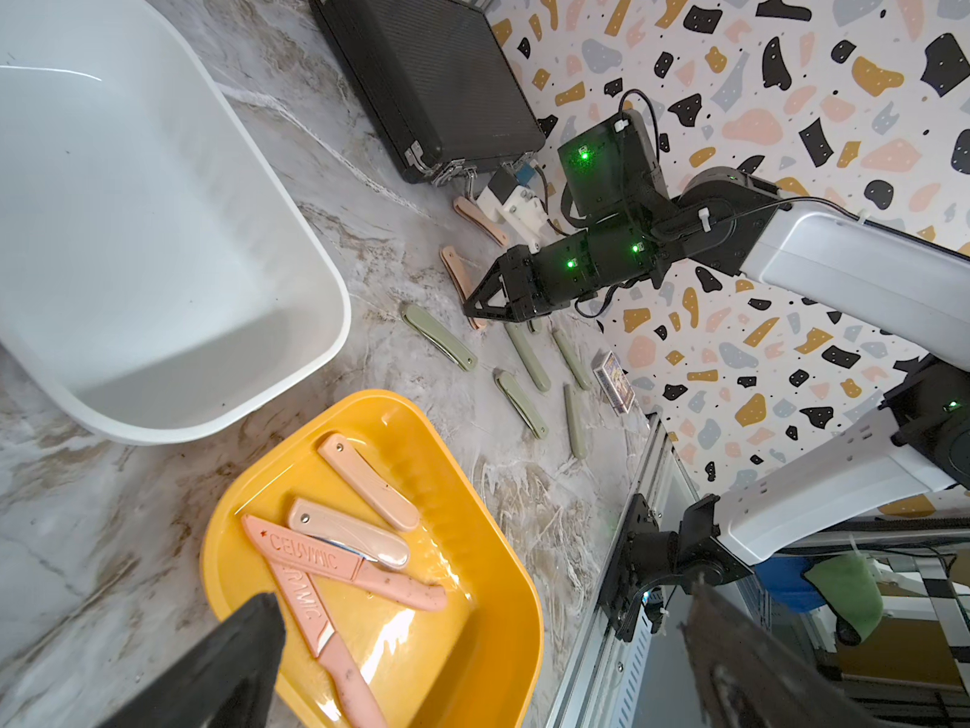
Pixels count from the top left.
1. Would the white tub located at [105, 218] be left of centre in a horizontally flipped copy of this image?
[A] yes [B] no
B
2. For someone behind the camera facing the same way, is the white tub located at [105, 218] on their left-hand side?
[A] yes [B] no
A
